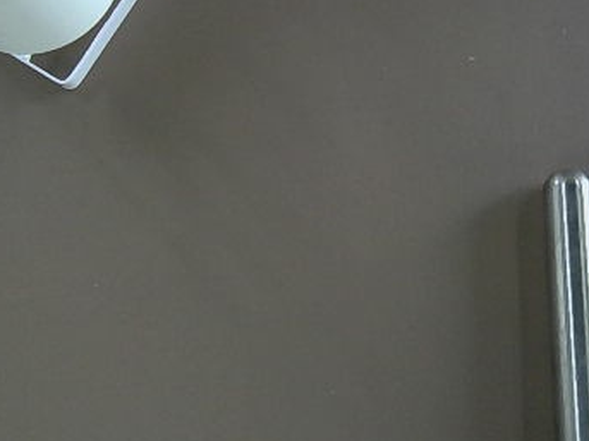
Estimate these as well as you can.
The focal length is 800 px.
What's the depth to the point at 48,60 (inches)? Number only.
16.1
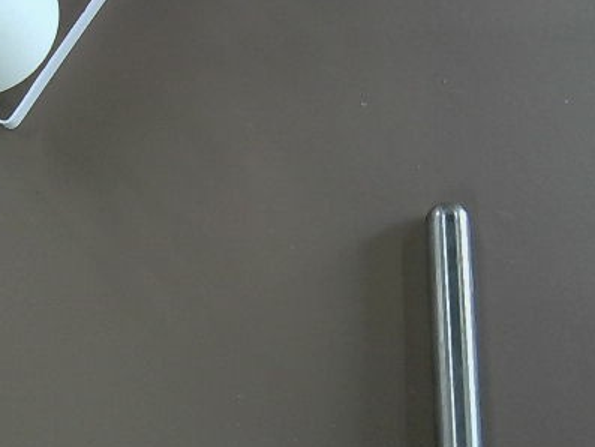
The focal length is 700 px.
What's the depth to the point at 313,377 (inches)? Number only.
15.7
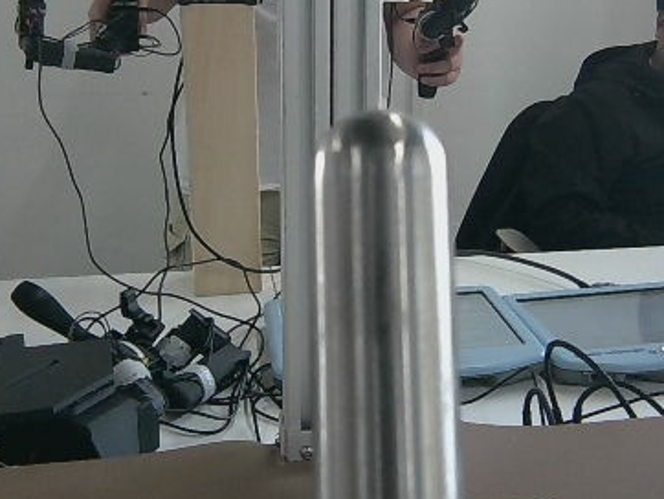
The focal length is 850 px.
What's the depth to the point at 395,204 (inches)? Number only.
4.0
